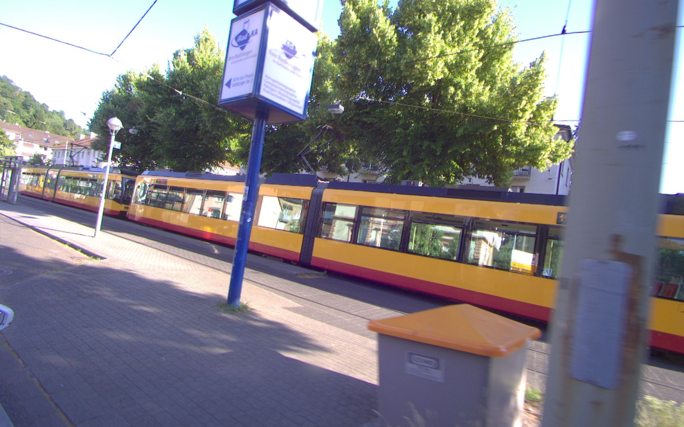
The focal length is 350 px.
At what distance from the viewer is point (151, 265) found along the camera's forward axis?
8102mm

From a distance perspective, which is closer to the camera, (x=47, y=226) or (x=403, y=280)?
(x=403, y=280)

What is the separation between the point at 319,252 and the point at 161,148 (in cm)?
2183

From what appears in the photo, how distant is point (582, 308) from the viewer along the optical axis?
803 centimetres

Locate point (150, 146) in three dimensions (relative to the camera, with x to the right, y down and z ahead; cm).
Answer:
(-1770, -674, 3227)

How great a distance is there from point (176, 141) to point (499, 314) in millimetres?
26204

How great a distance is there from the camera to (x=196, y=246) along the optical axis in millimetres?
14282

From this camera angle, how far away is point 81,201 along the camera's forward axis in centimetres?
2641

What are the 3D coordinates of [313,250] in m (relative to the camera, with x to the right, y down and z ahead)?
(-1.06, 0.94, 12.47)

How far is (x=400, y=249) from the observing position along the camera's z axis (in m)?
10.6

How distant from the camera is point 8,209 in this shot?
17.8m

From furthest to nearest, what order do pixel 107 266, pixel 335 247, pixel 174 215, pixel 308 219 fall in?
pixel 174 215 → pixel 308 219 → pixel 335 247 → pixel 107 266

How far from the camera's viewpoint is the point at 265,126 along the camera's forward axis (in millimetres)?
5514

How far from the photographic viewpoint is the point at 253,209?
5.51 metres

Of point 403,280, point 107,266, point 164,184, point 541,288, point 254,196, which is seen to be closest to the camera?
point 254,196

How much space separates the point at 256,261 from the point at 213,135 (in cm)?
1620

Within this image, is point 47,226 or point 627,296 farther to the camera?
point 47,226

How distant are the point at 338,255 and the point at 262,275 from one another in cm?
273

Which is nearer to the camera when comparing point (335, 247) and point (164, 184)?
point (335, 247)

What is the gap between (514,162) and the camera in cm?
1503

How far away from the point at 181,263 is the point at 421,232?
8.14 metres

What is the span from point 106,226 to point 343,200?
13.6 meters

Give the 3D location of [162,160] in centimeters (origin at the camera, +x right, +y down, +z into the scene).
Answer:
(-1524, -509, 2970)
